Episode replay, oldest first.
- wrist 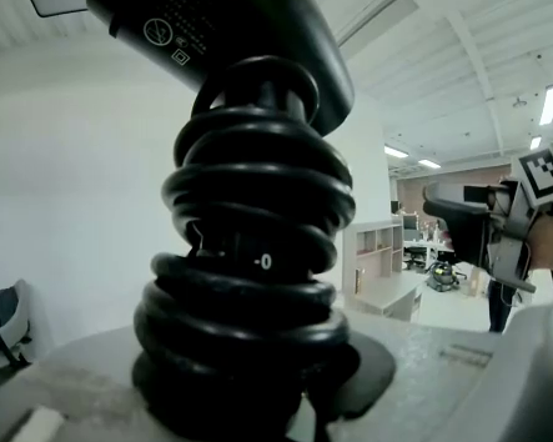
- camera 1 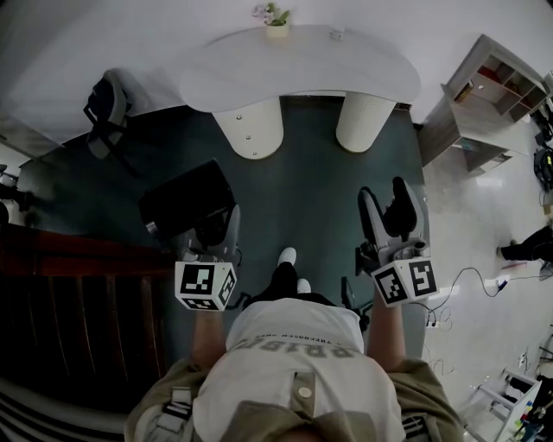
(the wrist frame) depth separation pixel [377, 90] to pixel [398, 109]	0.4 meters
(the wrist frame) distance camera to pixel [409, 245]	3.5 meters
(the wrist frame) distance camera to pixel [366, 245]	1.8 meters
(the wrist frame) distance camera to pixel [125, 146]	0.8 meters
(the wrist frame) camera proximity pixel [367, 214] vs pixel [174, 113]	Pixel [174, 113]
